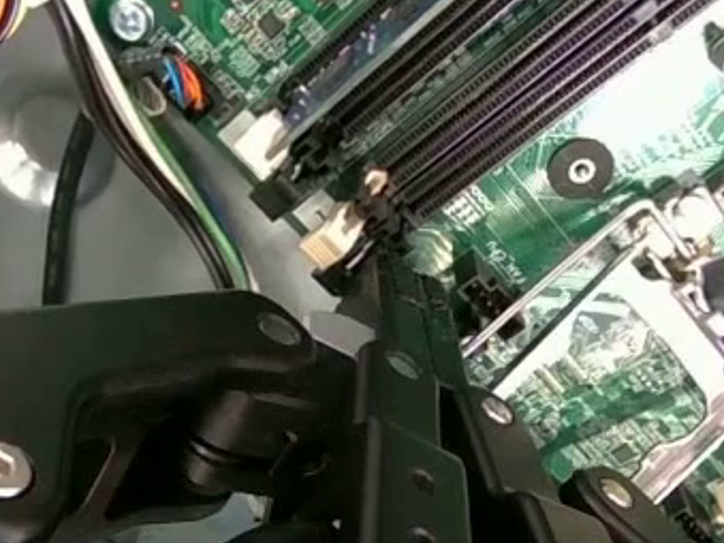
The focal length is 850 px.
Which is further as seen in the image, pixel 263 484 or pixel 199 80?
pixel 199 80

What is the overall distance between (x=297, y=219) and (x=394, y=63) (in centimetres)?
3.2

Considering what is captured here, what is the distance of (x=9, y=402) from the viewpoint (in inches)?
3.11

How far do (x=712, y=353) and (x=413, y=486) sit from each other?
10.4 cm

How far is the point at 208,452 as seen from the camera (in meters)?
0.107

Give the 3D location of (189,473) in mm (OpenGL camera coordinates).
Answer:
(-23, -26, -107)

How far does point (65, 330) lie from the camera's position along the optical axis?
0.307ft

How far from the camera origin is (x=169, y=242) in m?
0.184

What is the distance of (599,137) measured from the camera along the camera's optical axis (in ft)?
0.524

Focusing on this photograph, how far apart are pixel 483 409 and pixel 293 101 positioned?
0.196 ft

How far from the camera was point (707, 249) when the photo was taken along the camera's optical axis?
166 millimetres

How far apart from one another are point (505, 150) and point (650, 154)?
28 millimetres

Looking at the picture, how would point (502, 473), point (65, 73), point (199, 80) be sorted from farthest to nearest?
point (65, 73)
point (199, 80)
point (502, 473)

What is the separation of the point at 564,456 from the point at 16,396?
0.470 feet

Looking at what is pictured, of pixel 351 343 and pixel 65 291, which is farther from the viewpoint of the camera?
pixel 65 291

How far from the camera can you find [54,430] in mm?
78

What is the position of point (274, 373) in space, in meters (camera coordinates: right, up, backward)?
(-0.011, -0.013, -0.107)

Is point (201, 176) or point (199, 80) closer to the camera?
point (199, 80)

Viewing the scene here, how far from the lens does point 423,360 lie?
0.126m

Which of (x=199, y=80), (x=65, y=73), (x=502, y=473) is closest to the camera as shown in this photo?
(x=502, y=473)

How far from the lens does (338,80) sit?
12.9cm

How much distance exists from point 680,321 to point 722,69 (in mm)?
48

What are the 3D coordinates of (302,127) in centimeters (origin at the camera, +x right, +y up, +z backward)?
(-0.9, 2.2, -13.0)
